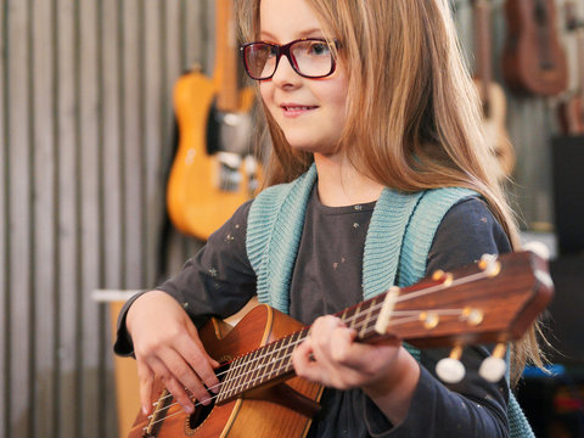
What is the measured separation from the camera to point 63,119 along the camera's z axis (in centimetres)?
253

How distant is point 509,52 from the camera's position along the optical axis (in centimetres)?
347

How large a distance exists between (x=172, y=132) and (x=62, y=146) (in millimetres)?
407

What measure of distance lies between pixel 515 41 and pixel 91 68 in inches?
76.8

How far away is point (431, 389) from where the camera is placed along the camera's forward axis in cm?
66

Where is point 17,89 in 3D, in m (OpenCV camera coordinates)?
(-0.91, -0.43, 2.46)

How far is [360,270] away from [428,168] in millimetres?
145

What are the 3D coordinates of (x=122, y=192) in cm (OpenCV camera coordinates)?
(-61, -9, 264)

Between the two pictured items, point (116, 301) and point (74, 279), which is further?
point (74, 279)

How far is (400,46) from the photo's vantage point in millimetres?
872

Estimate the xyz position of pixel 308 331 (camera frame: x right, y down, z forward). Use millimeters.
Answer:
(16, 111, 730)

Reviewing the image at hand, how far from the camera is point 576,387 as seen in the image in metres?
3.32

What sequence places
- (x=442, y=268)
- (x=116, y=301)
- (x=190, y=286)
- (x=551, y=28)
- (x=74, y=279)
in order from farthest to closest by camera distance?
1. (x=551, y=28)
2. (x=74, y=279)
3. (x=116, y=301)
4. (x=190, y=286)
5. (x=442, y=268)

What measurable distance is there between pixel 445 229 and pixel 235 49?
1.93 m

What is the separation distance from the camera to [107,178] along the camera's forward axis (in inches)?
103

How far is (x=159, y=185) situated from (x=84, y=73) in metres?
0.47

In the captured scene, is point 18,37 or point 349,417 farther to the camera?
point 18,37

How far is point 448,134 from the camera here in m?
0.90

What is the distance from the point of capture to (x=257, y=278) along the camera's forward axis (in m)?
1.03

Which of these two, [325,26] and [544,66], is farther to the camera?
[544,66]

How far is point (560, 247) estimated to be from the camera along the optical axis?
115 inches

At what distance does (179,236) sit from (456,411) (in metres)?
2.13

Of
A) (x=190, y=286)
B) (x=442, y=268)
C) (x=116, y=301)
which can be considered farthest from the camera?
(x=116, y=301)
